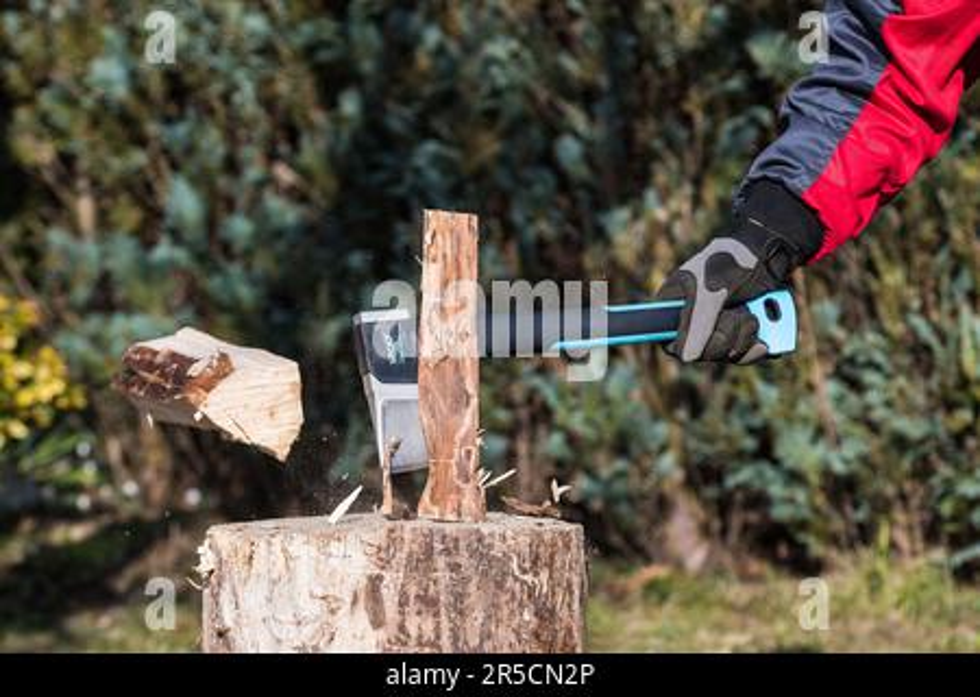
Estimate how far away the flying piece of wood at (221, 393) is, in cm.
326.0
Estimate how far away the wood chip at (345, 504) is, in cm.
326.0
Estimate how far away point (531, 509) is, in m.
3.396
